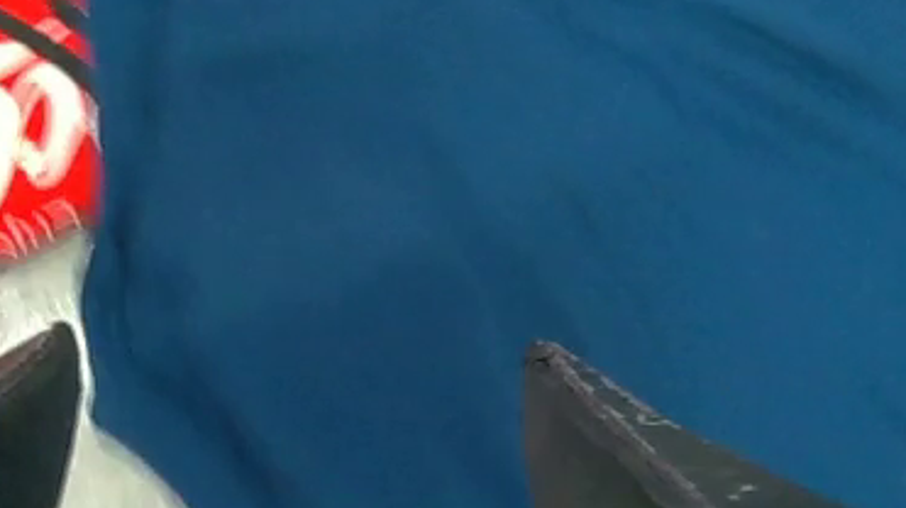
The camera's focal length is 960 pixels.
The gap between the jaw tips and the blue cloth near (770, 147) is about 313 millimeters.
